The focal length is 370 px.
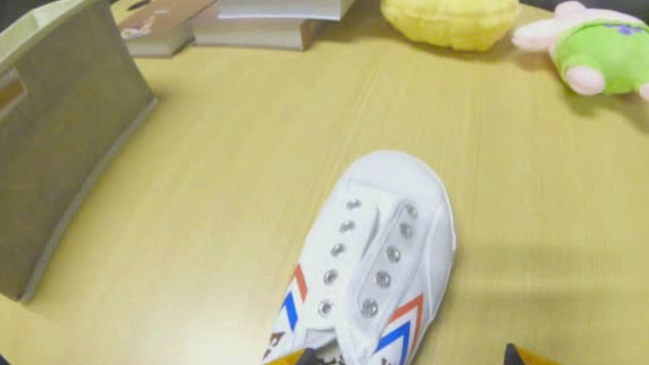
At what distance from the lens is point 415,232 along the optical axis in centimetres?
20.0

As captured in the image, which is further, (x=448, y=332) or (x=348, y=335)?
(x=448, y=332)

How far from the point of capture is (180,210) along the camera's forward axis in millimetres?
284

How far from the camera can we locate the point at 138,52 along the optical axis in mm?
452

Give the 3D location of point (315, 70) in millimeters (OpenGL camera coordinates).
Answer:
(-15, 139, -387)

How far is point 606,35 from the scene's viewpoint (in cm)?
27.2

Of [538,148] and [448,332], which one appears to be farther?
[538,148]

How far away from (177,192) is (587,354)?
13.32 inches

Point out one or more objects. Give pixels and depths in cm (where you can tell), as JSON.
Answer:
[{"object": "white canvas shoe", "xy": [375, 270], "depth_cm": 18.1}, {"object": "beige fabric storage box", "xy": [24, 147]}, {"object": "wooden table", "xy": [564, 248], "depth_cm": 21.9}]

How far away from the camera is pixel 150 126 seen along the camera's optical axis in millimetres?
360

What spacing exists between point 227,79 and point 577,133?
372mm

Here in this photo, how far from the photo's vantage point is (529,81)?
0.350m

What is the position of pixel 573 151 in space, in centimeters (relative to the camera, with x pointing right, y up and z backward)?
(22.0, 3.8, -27.8)

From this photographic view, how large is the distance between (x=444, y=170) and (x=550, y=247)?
106 mm

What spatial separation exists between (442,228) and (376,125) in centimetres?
14.6

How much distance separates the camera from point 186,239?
26.6 cm

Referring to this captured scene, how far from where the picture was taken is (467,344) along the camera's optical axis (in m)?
0.188
